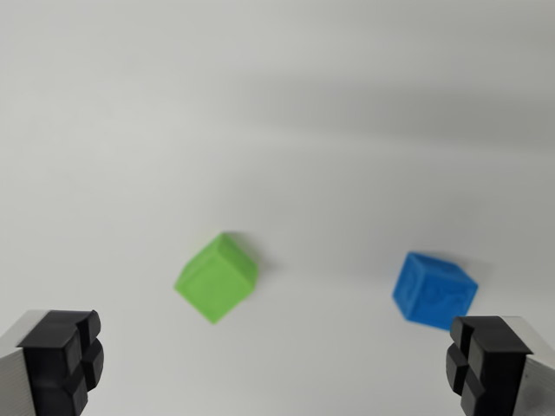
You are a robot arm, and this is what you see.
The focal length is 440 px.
What's the depth to the green cube located at <217, 276> (mm)? Digits only.
Answer:
410
What's the depth to the blue cube located at <433, 289> (mm)? Digits only.
Answer:
415
Say how far the green cube located at <217, 276> is from the point at <143, 307>. Give it in mm. Digits only.
Answer:
115
